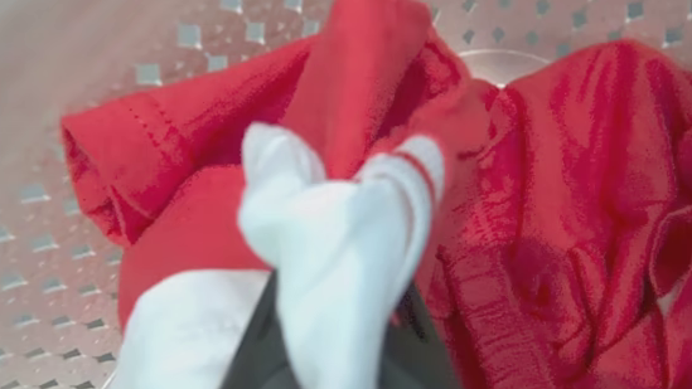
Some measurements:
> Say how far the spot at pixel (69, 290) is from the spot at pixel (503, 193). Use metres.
The distance is about 0.12 meters.
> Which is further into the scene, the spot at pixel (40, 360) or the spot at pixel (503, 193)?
The farther one is the spot at pixel (503, 193).
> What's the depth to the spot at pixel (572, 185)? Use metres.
The depth is 0.18 meters.
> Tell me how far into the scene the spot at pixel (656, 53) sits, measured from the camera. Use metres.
About 0.18 meters.
